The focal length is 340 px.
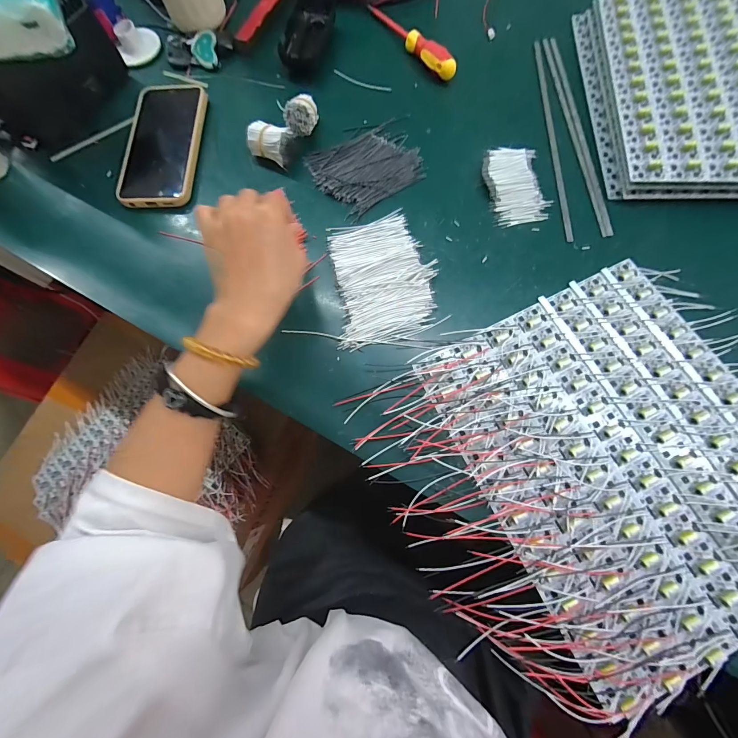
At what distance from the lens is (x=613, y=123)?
0.380 metres

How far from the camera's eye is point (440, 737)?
0.213 m

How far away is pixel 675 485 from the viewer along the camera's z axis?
27.1cm

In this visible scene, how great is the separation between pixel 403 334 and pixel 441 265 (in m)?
0.084

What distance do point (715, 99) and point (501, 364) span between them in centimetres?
37.7

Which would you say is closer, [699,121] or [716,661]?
[716,661]

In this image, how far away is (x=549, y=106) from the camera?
1.328 feet

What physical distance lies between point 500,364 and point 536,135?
11.35 inches

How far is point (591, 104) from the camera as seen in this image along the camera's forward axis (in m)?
0.407

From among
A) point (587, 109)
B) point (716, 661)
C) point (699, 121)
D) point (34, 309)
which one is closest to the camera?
point (716, 661)

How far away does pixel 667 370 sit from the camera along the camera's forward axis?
29.7cm

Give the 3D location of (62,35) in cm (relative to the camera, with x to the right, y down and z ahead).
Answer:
(-29.5, -32.1, 32.7)

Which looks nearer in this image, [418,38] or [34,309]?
[418,38]

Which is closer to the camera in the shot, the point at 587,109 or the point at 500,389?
the point at 500,389

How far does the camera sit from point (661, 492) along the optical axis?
0.271 m

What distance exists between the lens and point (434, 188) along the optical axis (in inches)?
14.78

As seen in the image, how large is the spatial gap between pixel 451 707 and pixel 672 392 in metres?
0.302

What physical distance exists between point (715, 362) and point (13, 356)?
4.309ft

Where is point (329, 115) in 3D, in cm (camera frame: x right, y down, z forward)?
(-4.8, -30.9, 41.3)

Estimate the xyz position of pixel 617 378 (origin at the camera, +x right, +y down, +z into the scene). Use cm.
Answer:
(21.9, 0.8, 29.9)

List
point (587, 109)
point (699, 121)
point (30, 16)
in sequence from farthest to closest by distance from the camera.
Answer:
point (587, 109)
point (699, 121)
point (30, 16)

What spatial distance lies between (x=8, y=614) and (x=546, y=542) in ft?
1.113

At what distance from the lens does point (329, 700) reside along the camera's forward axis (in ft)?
0.660
